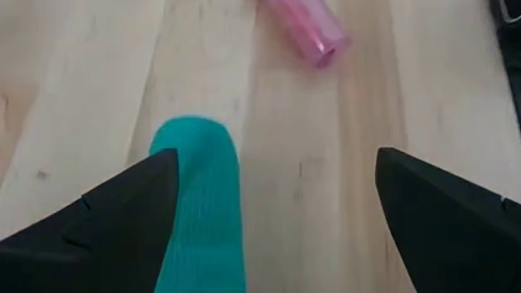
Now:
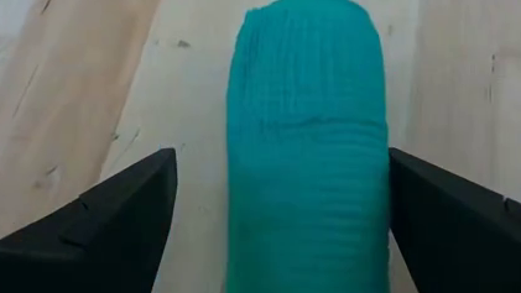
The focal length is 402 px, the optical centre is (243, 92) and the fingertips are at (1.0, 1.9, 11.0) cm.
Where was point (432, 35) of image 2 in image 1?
[254, 151]
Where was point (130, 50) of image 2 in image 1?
out of view
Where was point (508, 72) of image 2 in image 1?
[311, 176]
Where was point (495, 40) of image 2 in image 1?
[302, 152]
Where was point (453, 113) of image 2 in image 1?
[270, 217]
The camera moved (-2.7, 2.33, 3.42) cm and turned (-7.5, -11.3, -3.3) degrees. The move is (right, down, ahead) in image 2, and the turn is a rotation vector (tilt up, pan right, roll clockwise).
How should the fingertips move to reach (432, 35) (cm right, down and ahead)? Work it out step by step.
Same point in image 1: (254, 151)
Lens distortion: small
Corrected for the turn = (254, 151) rotated by (7.5, 11.3, 3.3) degrees = (332, 101)
Disparity in x = 332 − 432 = -100 px
Pixels from centre = 332 − 243 = 89 px
Depth = (focal length × move right − pixels from centre × move ahead) ÷ disparity = (402 × (-2.7) − 89 × 3.42) ÷ (-100) = (-1085.4 − 304.38) ÷ (-100) = -1389.78 ÷ (-100) = 13.9 cm
Right of the camera = (x − centre x) × depth ÷ focal length = (432 − 243) × 13.9 ÷ 402 = 6.5 cm
Down from the camera = (y − centre y) × depth ÷ focal length = (35 − 92) × 13.9 ÷ 402 = -2.0 cm
From the fingertips = (right, down, depth) − fingertips = (6.5, -2.0, 13.9) − (1.0, 1.9, 11.0) = (5.5, -3.9, 2.9) cm
Between the fingers? no
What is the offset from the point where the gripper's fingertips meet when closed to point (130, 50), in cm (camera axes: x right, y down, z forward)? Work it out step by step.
Same point in image 1: out of view, so can't triangulate
Estimated depth ≈ 13.4 cm
Right of the camera = (x − centre x) × depth ÷ focal length = (130 − 243) × 13.4 ÷ 402 = -3.8 cm
Down from the camera = (y − centre y) × depth ÷ focal length = (50 − 92) × 13.4 ÷ 402 = -1.4 cm
From the fingertips = (right, down, depth) − fingertips = (-3.8, -1.4, 13.4) − (1.0, 1.9, 11.0) = (-4.8, -3.3, 2.4) cm
Between the fingers? no
